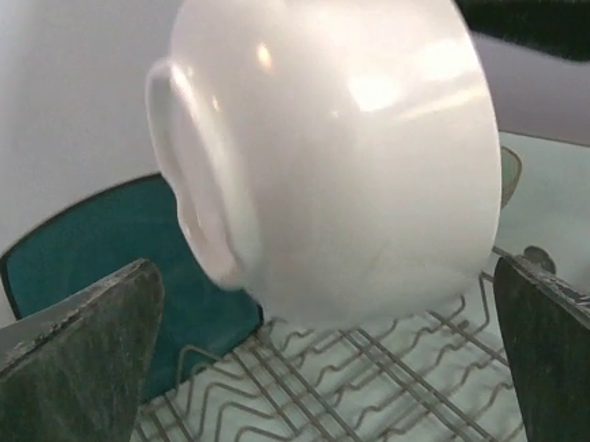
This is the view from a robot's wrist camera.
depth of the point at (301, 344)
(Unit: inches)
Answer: Roughly 21.4 in from the viewpoint.
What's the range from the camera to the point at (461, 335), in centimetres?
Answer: I'd say 49.6 cm.
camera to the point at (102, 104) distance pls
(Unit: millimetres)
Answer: 636 mm, roughly.
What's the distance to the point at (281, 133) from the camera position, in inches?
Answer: About 4.7 in from the camera.
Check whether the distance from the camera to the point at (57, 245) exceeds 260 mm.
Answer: yep
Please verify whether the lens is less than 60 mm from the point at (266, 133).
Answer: nope
